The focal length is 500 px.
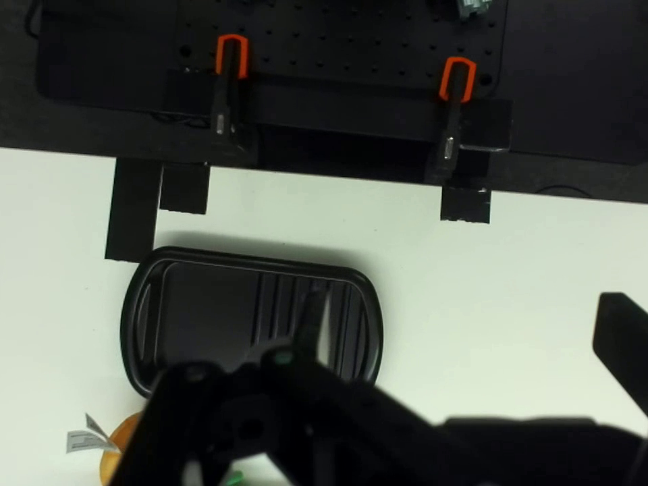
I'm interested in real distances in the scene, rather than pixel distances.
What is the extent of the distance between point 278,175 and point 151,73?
0.153 m

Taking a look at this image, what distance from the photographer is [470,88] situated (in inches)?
17.36

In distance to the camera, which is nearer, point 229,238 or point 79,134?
point 229,238

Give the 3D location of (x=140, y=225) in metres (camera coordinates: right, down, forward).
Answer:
(-0.191, -0.018, 0.536)

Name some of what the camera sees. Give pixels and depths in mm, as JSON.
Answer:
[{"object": "flat black tray", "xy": [214, 304], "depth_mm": 526}]

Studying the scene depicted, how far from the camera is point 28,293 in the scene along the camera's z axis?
548 mm

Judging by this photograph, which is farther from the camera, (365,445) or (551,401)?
(551,401)

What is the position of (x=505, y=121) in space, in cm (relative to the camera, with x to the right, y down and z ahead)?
(17.2, -11.6, 45.9)

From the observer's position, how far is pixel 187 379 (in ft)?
0.352

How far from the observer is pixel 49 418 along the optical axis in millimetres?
545

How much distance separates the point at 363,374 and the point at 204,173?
0.263m

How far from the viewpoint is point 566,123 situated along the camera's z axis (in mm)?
454

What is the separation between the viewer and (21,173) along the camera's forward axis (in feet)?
1.799

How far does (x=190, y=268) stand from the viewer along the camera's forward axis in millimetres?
526

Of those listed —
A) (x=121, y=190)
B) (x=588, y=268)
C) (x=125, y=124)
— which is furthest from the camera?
(x=125, y=124)

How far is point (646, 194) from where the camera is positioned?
4.171 ft

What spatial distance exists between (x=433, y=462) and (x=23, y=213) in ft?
1.909

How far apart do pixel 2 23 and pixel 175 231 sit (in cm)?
125.6
